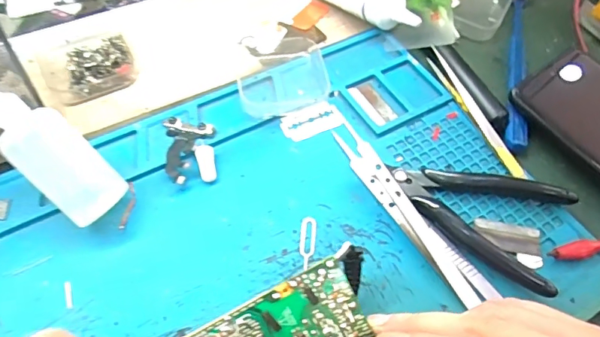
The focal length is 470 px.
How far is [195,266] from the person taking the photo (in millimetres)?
267

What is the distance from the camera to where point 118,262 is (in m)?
0.27

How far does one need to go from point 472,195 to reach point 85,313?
237 mm

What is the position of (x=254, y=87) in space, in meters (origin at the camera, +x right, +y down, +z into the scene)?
(-0.033, -0.058, 0.339)

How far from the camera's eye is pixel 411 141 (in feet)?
1.06

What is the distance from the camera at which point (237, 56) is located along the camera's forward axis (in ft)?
1.22

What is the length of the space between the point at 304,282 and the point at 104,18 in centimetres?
28.5

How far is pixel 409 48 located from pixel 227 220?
0.20 m

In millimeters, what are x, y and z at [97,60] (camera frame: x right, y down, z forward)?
(-143, -76, 332)

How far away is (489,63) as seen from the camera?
37.3 centimetres

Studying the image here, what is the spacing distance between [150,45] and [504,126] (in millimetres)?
271

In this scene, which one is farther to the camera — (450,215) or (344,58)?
(344,58)

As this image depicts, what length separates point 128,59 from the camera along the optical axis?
0.35 m

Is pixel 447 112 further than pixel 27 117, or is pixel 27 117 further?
pixel 447 112

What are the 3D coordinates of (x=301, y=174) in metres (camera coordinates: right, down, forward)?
(0.001, 0.004, 0.306)

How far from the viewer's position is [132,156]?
30.0 centimetres

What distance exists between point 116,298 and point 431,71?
0.27 meters

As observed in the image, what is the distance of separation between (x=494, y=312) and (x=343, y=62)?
216 millimetres

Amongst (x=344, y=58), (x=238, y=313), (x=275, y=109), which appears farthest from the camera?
(x=344, y=58)

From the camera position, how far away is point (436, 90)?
13.64 inches

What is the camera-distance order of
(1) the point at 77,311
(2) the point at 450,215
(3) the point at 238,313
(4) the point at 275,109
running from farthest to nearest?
(4) the point at 275,109
(2) the point at 450,215
(1) the point at 77,311
(3) the point at 238,313

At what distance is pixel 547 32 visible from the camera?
39.8 cm

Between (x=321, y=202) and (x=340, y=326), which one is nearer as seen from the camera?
(x=340, y=326)
